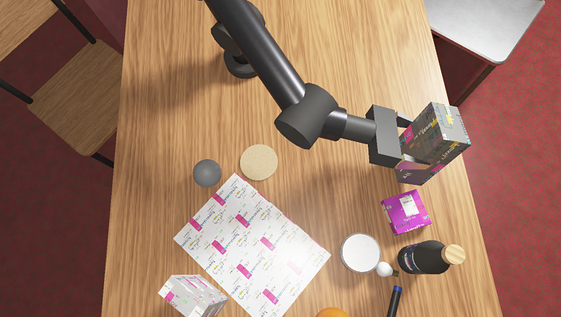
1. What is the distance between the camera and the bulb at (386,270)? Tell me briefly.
Somewhere near 28.5 inches.
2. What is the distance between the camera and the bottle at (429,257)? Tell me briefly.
Somewhere near 23.4 inches.
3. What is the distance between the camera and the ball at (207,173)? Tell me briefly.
Somewhere near 30.7 inches.
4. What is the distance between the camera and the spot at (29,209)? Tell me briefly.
Somewhere near 72.8 inches.
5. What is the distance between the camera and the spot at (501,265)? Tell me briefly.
Somewhere near 63.6 inches.
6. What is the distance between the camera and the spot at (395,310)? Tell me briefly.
Somewhere near 28.0 inches.
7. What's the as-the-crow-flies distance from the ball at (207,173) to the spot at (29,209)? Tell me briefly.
About 63.2 inches.
